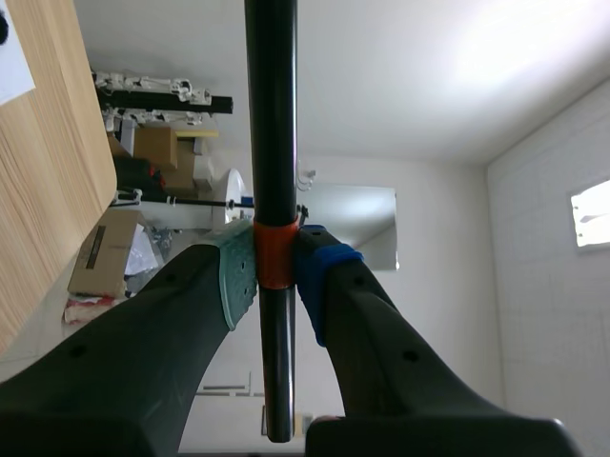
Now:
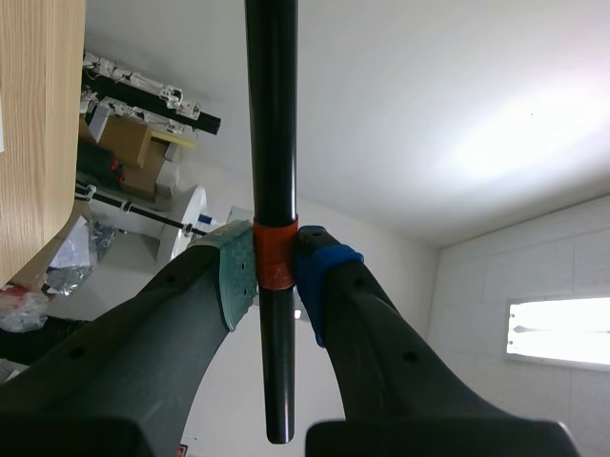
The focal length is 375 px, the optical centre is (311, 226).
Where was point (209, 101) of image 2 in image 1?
[217, 84]
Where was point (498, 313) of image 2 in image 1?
[560, 210]
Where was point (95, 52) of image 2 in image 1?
[104, 70]
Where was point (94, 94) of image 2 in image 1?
[116, 110]
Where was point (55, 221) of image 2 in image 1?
[107, 191]
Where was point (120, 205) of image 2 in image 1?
[166, 199]
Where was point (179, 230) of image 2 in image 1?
[225, 212]
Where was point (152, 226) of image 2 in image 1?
[200, 217]
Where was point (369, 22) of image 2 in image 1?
out of view
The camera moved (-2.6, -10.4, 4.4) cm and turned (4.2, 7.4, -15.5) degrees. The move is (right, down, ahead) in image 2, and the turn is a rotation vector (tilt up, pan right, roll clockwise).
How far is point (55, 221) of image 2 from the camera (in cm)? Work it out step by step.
In image 1: (107, 191)
Lens distortion: small
Corrected for the turn = (107, 191) rotated by (-4.2, -7.4, 15.5) degrees = (57, 153)
Disparity in y = 153 - 221 = -68 px
Pixels from centre = 153 - 226 = -73 px
Depth = (focal length · move down - pixels from centre · move ahead) / disparity = (375 · (-10.4) - (-73) · 4.4) / (-68) = (-3900 - (-321.2)) / (-68) = -3578.8 / (-68) = 52.6 cm
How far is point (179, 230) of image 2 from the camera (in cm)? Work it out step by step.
In image 1: (225, 212)
Lens distortion: small
Corrected for the turn = (225, 212) rotated by (-4.2, -7.4, 15.5) degrees = (176, 209)
Disparity in y = 209 - 230 = -21 px
Pixels from centre = 209 - 226 = -17 px
Depth = (focal length · move down - pixels from centre · move ahead) / disparity = (375 · (-10.4) - (-17) · 4.4) / (-21) = (-3900 - (-74.8)) / (-21) = -3825.2 / (-21) = 182.2 cm
